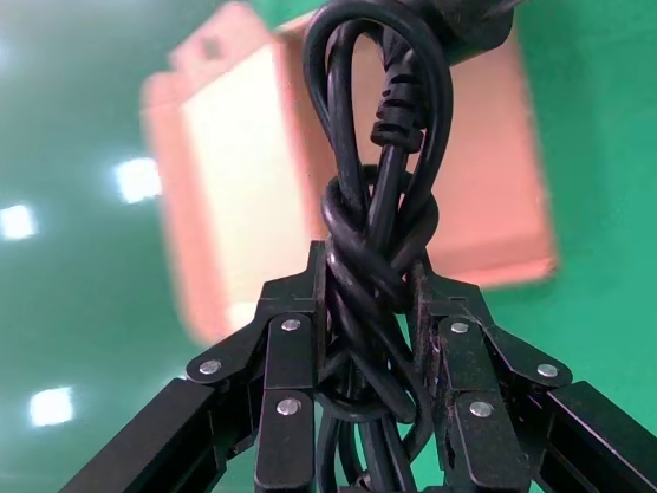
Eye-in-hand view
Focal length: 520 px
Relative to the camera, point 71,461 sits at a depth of 75.7 centimeters.
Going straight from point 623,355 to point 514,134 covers 19.6 centimeters.
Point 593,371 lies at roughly 40.4 centimeters from the camera.
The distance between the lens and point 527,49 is 41.7 centimeters.
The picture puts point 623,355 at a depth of 39.4 centimeters.
